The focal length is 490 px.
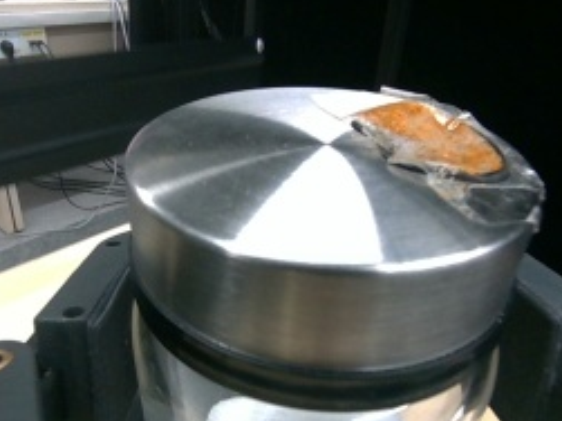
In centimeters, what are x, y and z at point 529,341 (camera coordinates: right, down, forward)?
(3.8, 2.0, 7.6)

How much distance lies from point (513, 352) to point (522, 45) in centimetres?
90.1

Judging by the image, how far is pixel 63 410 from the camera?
0.068 m

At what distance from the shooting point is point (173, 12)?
1.260 m

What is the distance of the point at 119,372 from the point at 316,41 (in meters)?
1.185

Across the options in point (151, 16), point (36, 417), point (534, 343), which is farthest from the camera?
point (151, 16)

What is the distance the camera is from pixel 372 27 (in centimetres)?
106.7

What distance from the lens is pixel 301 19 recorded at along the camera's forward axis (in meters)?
1.190

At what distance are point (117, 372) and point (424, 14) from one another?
102.6 centimetres

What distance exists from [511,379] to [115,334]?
65mm

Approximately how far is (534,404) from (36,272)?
0.490 m

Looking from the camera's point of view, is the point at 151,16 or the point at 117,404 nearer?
the point at 117,404

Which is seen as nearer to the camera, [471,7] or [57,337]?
[57,337]

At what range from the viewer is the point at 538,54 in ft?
2.717

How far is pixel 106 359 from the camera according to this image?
71 millimetres

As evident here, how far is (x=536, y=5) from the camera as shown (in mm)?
829

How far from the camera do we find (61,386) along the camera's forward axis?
0.067 m

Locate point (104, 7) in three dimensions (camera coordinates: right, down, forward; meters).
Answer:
(-0.585, -0.669, 1.593)

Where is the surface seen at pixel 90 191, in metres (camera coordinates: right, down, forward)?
(-0.770, -0.077, 1.934)

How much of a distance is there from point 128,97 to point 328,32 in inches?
37.39

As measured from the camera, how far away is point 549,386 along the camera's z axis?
7.3 centimetres

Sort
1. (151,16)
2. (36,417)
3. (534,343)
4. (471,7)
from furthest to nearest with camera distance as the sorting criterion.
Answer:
(151,16) → (471,7) → (534,343) → (36,417)
